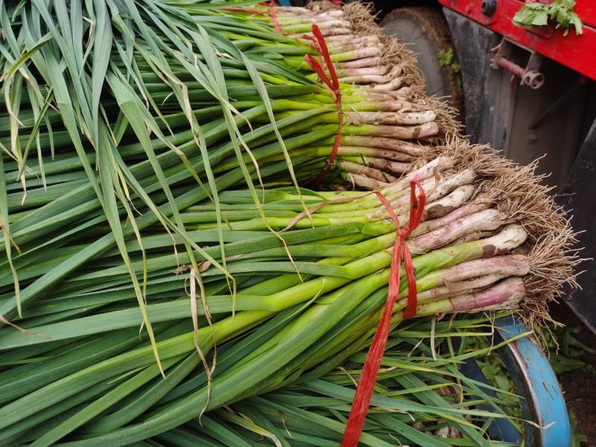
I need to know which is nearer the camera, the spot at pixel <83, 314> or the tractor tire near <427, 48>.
The spot at pixel <83, 314>
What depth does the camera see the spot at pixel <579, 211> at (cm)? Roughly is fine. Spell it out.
One hundred thirteen centimetres
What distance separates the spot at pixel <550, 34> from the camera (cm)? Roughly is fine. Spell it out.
One hundred fifteen centimetres
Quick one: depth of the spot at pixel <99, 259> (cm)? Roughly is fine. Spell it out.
Ninety-three centimetres
